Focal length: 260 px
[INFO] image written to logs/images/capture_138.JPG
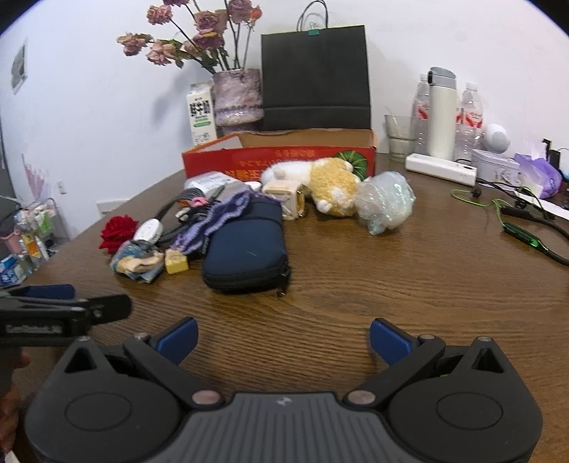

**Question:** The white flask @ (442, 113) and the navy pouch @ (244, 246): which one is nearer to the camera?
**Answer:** the navy pouch

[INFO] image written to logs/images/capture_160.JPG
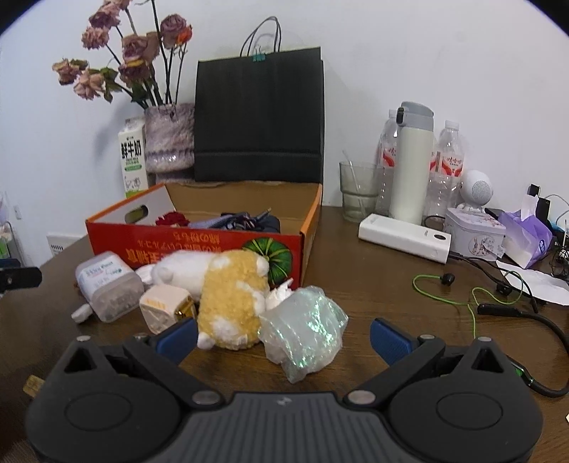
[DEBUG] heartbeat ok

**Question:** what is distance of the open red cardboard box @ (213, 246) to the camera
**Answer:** about 11.0 in

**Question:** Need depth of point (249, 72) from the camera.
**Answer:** about 16.0 in

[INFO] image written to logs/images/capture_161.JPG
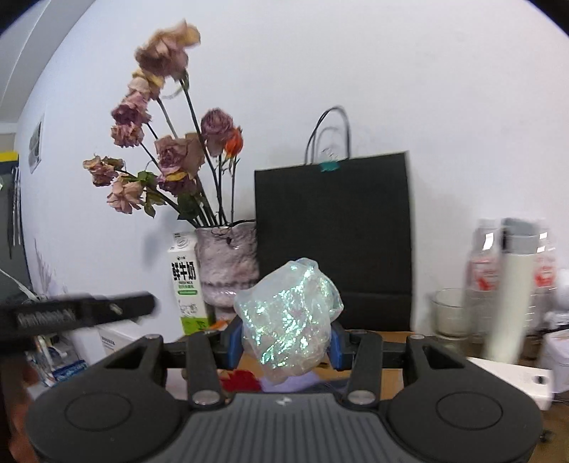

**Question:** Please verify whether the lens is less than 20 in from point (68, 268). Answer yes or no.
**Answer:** no

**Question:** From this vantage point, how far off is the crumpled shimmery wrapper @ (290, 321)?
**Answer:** about 4.6 in

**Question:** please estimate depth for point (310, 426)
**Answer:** about 1.8 in

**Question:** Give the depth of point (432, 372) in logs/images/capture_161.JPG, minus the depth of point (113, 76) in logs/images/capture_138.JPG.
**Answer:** -25.0 in

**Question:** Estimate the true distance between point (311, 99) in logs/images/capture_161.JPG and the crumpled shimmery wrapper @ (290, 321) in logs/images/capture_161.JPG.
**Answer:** about 19.0 in

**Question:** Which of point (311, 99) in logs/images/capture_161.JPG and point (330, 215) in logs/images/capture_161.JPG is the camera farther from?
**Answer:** point (311, 99) in logs/images/capture_161.JPG

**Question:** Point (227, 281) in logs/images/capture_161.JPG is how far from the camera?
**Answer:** about 18.2 in

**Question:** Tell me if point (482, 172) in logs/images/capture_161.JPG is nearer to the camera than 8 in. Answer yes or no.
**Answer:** no

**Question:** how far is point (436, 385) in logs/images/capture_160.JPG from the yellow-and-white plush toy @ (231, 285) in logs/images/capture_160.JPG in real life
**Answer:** about 7.1 in

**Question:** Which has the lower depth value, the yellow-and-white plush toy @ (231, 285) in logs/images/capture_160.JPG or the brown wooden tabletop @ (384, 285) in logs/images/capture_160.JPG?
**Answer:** the yellow-and-white plush toy

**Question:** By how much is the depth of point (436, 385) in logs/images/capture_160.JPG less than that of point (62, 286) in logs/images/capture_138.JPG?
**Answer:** 5.5 in

